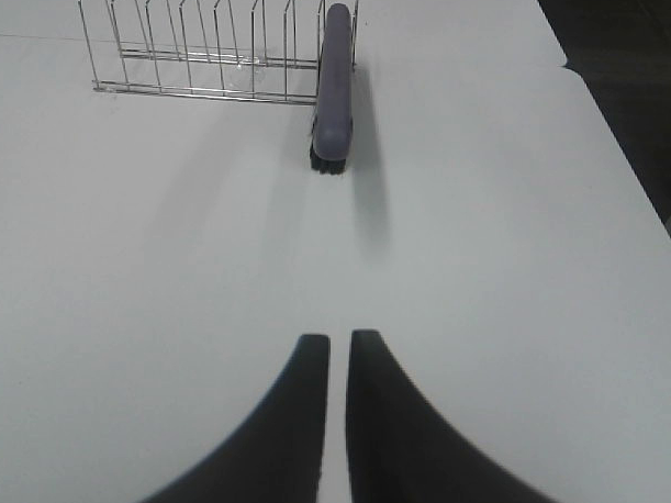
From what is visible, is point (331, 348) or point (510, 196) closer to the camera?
point (331, 348)

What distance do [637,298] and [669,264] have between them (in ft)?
0.188

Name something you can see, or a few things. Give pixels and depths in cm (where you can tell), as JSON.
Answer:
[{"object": "brush", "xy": [335, 82], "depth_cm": 46.1}, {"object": "wire rack", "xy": [194, 49]}]

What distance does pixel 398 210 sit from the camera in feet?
1.704

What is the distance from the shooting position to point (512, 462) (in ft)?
1.191

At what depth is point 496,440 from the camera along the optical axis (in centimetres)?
37.2

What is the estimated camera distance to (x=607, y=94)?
194.6 cm

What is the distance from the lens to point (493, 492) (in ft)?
0.210

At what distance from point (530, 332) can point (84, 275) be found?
14.18 inches

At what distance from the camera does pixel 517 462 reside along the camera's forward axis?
36.3 cm

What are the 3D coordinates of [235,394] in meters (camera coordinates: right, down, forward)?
(-0.069, 0.099, 0.387)

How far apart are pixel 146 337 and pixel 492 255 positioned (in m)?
0.294

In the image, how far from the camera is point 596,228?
1.677 ft

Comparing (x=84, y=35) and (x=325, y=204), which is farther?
(x=84, y=35)

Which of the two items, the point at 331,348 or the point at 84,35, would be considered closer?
the point at 331,348

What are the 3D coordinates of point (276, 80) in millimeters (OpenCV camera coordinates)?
(-73, -211, 672)

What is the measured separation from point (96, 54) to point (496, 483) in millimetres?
759

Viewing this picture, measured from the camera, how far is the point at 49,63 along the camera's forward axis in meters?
0.678
